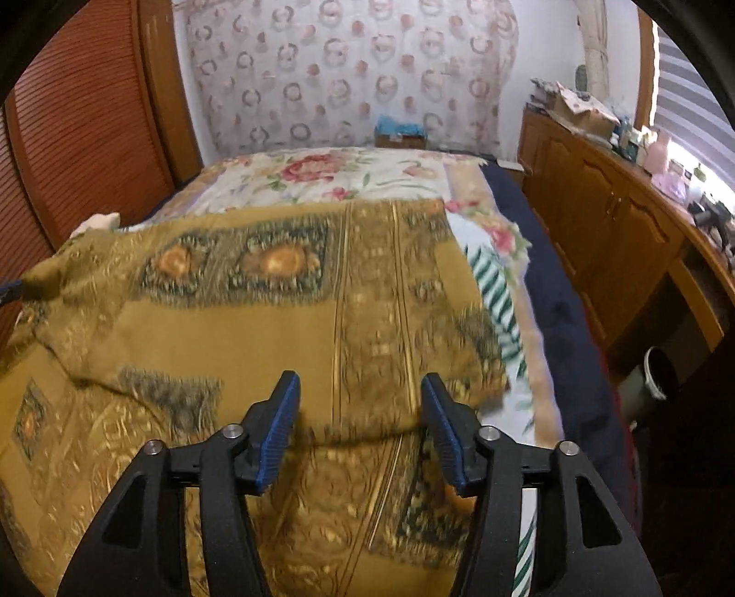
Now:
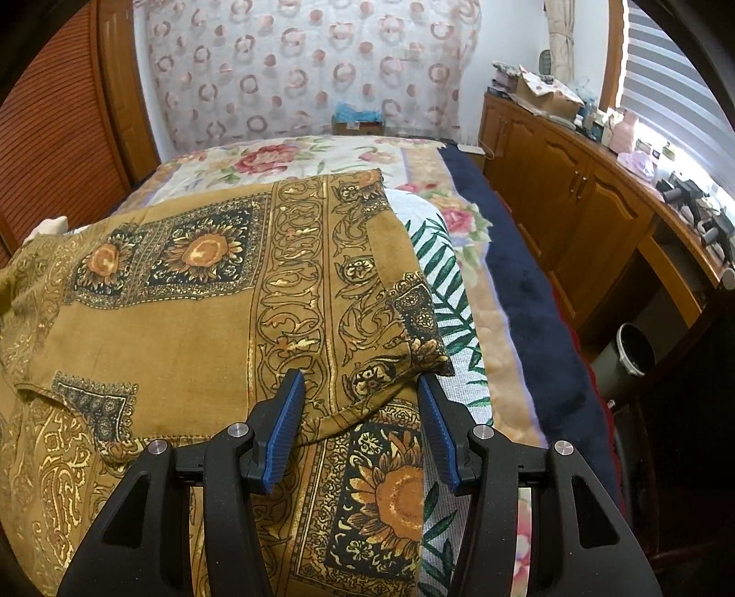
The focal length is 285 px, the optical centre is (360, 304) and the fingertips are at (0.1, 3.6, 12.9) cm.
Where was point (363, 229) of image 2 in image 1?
[431, 254]
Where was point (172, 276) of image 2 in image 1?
[252, 282]
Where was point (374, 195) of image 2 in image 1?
[439, 224]
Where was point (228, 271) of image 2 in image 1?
[308, 282]
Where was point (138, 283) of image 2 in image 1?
[215, 286]
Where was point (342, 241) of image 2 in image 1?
[413, 264]
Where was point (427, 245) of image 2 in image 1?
[483, 270]
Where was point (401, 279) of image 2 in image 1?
[467, 304]
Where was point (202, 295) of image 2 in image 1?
[284, 302]
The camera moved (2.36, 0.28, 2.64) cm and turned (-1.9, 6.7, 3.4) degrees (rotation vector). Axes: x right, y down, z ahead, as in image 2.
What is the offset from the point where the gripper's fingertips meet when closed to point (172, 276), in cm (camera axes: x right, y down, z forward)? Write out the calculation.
Match in image 1: (252, 282)
Lens distortion: too large to triangulate
Depth by eye: about 15.1 cm
Right of the camera: about -12.0 cm
Down from the camera: about -1.8 cm
Offset = (right, down, depth) - fingertips = (-12.0, -1.8, 15.1) - (0.1, 3.6, 12.9) = (-12.1, -5.4, 2.2) cm
Would the fingertips close on that exact spot? no
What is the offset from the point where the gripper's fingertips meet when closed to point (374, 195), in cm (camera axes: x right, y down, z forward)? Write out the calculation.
Match in image 1: (439, 224)
Lens distortion: too large to triangulate
Depth by eye: about 18.6 cm
Right of the camera: about 0.9 cm
Down from the camera: about -7.5 cm
Offset = (right, down, depth) - fingertips = (0.9, -7.5, 18.6) - (0.1, 3.6, 12.9) = (0.8, -11.1, 5.7) cm
Would the fingertips close on that exact spot? no
